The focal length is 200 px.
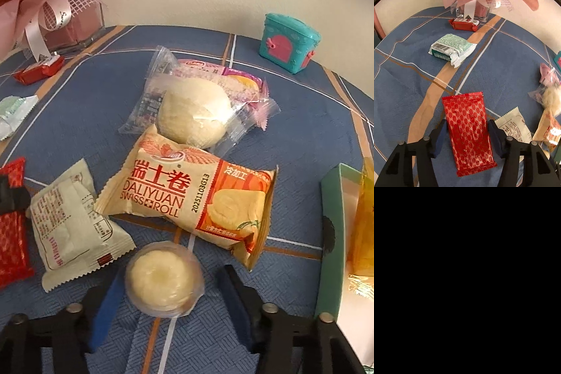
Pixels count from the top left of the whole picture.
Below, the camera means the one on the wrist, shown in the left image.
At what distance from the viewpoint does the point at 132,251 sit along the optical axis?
11.7 cm

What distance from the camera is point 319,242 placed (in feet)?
0.42

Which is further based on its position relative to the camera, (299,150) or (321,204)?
(299,150)

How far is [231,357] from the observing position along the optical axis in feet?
0.29

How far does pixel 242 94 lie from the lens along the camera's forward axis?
154mm

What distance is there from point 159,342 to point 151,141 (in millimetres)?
121

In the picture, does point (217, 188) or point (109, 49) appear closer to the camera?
point (217, 188)

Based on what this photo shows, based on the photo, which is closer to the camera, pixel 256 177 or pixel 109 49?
pixel 256 177

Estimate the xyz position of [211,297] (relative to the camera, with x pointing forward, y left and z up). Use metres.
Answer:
(0.108, -0.016, -0.065)

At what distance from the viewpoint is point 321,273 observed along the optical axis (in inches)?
4.57

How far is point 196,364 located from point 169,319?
36 mm

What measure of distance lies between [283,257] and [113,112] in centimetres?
18.9

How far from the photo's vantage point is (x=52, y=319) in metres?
0.06

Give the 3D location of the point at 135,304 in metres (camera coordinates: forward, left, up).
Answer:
(0.093, 0.027, -0.062)

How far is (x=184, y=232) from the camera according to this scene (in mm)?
126

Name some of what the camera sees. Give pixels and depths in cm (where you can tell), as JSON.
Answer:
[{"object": "clear cup", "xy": [164, 280]}, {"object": "mint-rimmed white tray", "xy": [330, 233], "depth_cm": 12.0}, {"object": "white packet", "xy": [71, 220], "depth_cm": 10.9}, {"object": "Swiss roll pack", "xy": [189, 200], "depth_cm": 10.4}, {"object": "bouquet vase", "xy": [74, 25]}, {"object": "bagged bun", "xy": [192, 115], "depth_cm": 12.5}]

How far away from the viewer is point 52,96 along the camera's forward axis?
0.638 feet

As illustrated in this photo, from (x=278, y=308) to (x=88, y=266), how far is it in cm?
10.5
